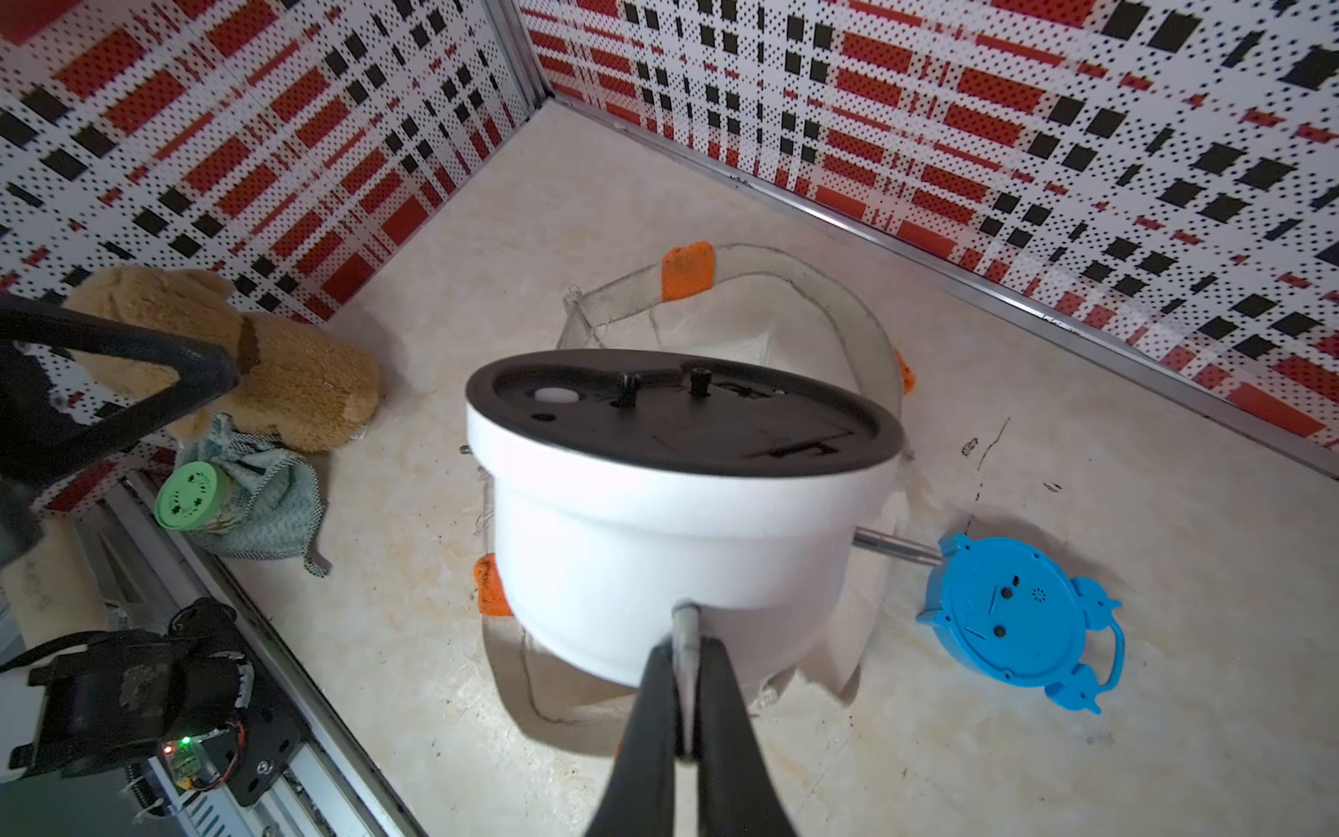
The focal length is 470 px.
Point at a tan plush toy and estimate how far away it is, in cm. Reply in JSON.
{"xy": [289, 362], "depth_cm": 48.6}
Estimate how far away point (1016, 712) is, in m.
0.39
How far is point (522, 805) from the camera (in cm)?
40.3
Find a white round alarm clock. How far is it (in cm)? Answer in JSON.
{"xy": [674, 537], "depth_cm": 9.0}
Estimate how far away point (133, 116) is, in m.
0.44
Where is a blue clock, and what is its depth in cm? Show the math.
Pixel: (1015, 617)
Edge pixels: (1000, 681), (1051, 560)
Apparent size = √((1051 - 1000)² + (681 - 560)²) = 131 px
Physical size ≈ 10.4 cm
Distance from the camera = focal length · physical size / apparent size = 470 · 10.4 / 131 = 37.3 cm
